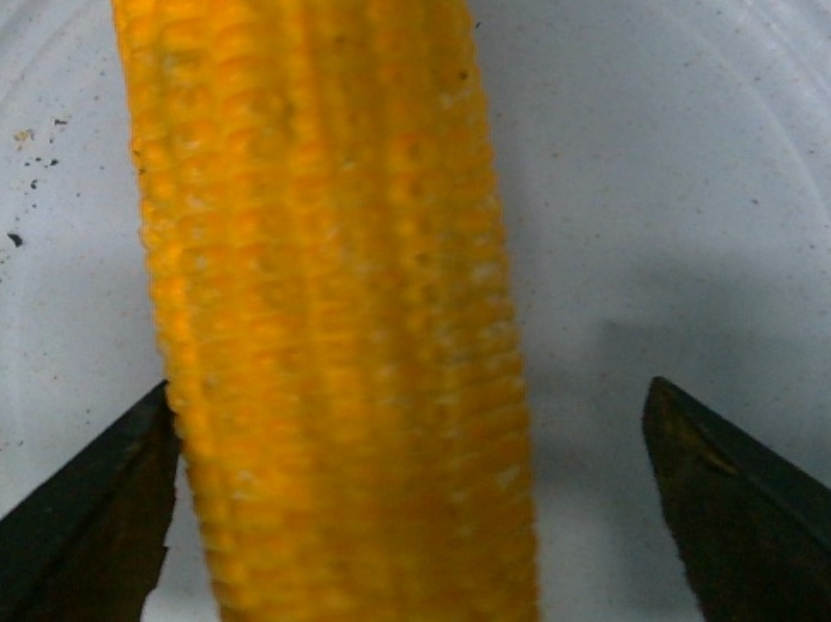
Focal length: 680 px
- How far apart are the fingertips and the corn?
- about 3.6 cm
